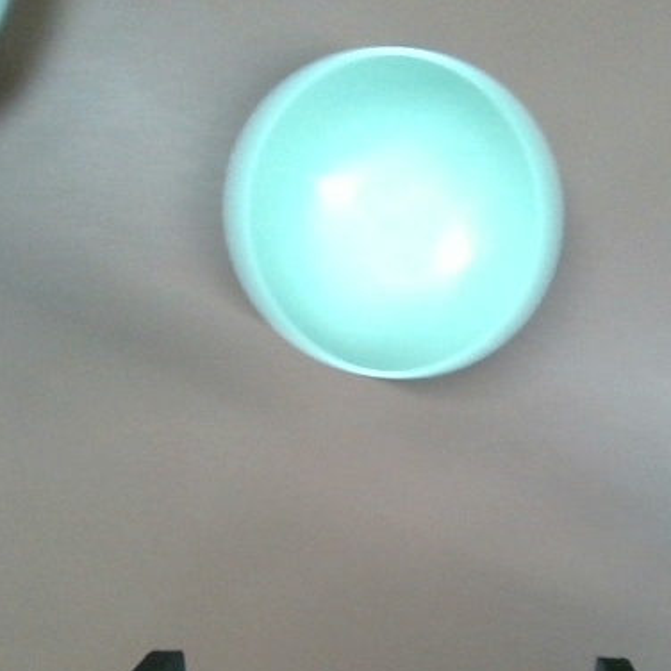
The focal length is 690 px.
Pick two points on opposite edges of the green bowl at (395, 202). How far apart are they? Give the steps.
True span ≈ 13.5 cm
Opposite edges: (392, 47), (392, 377)
Span in pixels = 377 - 47 = 330 px
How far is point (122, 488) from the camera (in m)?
0.36
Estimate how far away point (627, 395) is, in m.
0.37
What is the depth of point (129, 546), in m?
0.37
